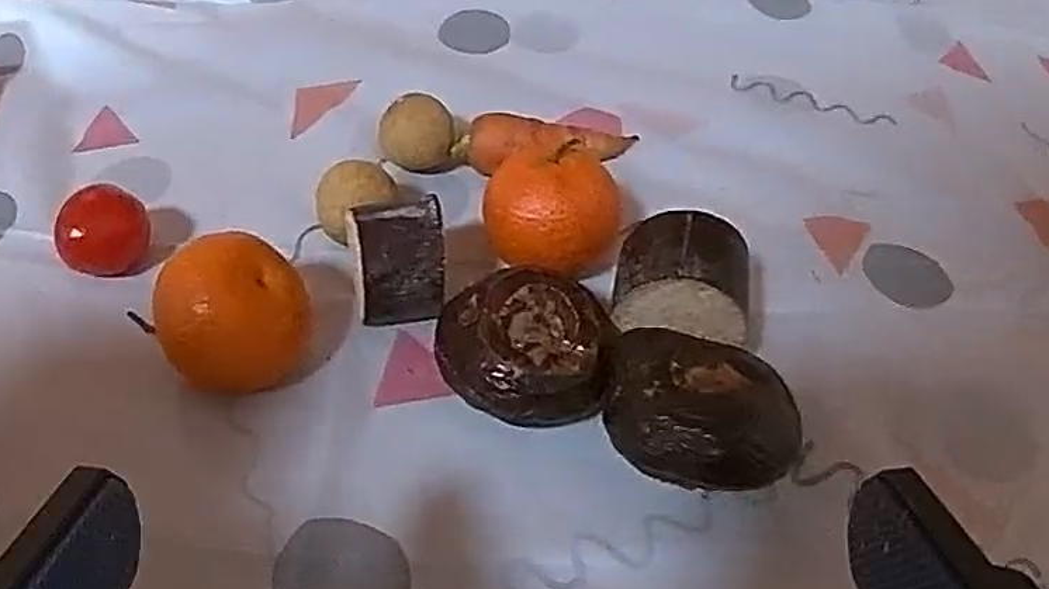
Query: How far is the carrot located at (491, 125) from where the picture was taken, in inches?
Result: 10.9 in.
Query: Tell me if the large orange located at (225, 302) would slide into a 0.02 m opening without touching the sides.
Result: no
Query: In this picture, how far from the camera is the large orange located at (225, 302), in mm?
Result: Approximately 198 mm.
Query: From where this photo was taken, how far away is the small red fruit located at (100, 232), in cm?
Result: Roughly 23.3 cm from the viewpoint.
